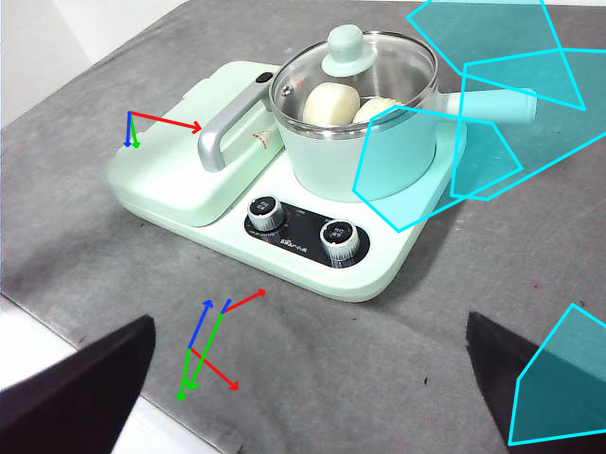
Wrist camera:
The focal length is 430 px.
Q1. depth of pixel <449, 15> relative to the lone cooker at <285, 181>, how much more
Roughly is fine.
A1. 0.27 m

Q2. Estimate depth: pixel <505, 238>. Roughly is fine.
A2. 0.42 m

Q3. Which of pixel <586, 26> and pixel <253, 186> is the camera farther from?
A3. Pixel <586, 26>

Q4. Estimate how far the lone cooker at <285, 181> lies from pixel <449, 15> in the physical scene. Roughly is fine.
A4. 0.49 m

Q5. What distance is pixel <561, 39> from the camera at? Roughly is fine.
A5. 0.62 m

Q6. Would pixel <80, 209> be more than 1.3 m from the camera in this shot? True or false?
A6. False

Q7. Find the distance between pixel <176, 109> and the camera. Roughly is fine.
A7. 0.55 m

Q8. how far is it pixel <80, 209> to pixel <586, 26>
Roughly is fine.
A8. 0.77 m

